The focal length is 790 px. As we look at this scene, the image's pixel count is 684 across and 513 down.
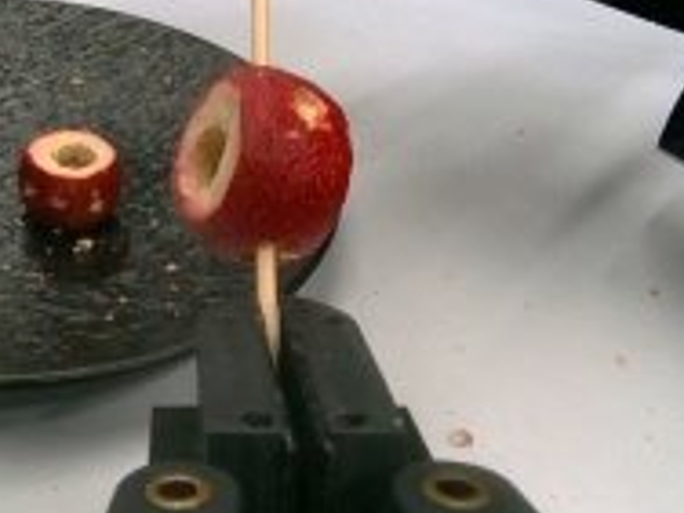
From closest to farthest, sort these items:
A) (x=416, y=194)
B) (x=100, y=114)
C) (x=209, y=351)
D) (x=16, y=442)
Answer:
(x=209, y=351) < (x=16, y=442) < (x=100, y=114) < (x=416, y=194)

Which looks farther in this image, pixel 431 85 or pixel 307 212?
pixel 431 85

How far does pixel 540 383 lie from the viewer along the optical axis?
0.24 meters

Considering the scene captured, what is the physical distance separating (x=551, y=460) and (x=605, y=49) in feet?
1.02

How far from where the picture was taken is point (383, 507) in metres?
0.07

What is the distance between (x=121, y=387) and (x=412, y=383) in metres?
0.08

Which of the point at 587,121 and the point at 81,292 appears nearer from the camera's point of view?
the point at 81,292

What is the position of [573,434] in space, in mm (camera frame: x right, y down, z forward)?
(61, 48, 224)

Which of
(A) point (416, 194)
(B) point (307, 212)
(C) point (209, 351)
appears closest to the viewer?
(C) point (209, 351)

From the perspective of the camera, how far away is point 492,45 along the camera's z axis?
438 millimetres

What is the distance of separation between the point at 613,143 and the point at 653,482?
0.19 meters

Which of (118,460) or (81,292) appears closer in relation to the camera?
(118,460)

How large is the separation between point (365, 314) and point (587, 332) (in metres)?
0.07

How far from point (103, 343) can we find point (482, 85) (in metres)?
0.27

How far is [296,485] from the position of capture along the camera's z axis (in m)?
0.08

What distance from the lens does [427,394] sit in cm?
22.2

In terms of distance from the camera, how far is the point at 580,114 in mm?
391

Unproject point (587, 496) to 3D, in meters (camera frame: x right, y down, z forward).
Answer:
(0.060, 0.060, 0.208)

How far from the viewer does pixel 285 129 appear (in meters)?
0.12

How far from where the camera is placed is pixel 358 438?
7.7cm

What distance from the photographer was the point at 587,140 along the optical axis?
372 mm

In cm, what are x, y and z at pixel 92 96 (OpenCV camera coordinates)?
(-9.1, -5.9, 28.2)
